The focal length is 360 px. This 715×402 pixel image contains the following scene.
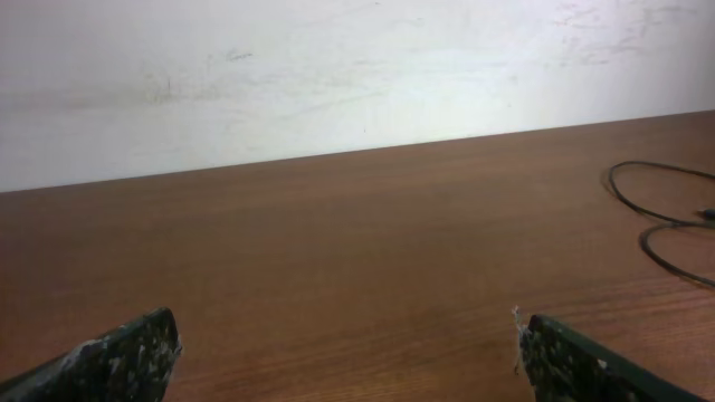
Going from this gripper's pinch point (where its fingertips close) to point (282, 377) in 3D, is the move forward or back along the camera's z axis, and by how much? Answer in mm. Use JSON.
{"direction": "forward", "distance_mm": 172}

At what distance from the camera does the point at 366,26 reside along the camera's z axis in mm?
549

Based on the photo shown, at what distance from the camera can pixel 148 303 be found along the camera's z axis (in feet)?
1.12

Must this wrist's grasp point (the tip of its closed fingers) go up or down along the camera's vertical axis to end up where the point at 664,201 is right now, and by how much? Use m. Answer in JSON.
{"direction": "up", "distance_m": 0.034}

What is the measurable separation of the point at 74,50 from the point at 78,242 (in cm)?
27.9

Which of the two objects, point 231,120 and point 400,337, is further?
point 231,120

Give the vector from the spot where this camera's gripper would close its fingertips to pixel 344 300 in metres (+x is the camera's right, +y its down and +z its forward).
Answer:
(-0.012, 0.056, 0.235)

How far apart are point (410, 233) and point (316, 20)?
34.9 cm

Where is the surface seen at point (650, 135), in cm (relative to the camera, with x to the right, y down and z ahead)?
(51.2, -11.6, 62.9)

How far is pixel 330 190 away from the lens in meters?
0.52

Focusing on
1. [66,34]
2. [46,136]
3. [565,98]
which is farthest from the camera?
[565,98]

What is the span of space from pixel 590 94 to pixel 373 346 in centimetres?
64.7

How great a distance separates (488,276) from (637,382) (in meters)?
0.30

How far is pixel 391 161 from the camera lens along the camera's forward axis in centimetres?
59.2

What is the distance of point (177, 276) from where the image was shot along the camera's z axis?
37.3 cm

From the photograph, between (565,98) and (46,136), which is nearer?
(46,136)

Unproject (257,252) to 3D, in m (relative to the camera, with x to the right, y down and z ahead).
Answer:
(-0.111, 0.056, 0.399)

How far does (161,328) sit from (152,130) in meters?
0.58

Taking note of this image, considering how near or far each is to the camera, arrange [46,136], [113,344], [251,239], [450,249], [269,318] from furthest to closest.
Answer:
[46,136] > [251,239] > [450,249] > [269,318] > [113,344]

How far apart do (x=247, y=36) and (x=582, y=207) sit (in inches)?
20.21

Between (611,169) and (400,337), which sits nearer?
(400,337)

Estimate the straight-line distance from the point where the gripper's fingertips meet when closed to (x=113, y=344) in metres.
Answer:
0.05

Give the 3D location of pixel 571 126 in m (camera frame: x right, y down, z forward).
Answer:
(0.405, -0.143, 0.687)

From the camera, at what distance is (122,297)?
0.35m

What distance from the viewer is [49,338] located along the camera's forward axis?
0.31 meters

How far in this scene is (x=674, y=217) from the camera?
41.7cm

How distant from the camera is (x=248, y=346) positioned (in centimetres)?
29.2
